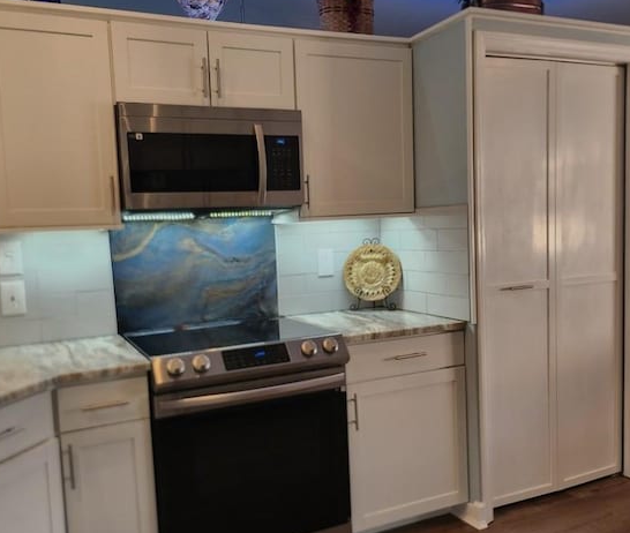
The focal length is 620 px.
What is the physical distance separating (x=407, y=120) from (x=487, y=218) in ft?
1.93

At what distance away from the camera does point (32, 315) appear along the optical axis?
8.23 feet

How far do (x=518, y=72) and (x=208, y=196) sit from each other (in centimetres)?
139

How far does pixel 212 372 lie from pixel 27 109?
112cm

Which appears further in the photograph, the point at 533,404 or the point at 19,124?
the point at 533,404

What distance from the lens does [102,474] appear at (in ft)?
6.75

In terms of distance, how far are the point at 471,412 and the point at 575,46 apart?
5.38ft

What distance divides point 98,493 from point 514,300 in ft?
5.89

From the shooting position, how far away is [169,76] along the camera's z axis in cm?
237

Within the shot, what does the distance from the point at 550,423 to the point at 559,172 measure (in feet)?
3.71

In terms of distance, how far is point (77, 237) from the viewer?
2561 millimetres

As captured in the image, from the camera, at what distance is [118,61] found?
2298mm

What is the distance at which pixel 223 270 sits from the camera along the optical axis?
2841mm

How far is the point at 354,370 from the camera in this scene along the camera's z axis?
2450 mm

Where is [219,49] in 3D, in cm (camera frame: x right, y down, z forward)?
(-37, -84, 245)

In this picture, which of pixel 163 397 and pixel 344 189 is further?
pixel 344 189

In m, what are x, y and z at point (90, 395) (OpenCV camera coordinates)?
(-0.73, 0.42, 2.03)

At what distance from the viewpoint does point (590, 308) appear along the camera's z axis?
288 cm

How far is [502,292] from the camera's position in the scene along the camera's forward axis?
8.68 feet

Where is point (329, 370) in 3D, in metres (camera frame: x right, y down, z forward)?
(0.05, 0.39, 2.33)
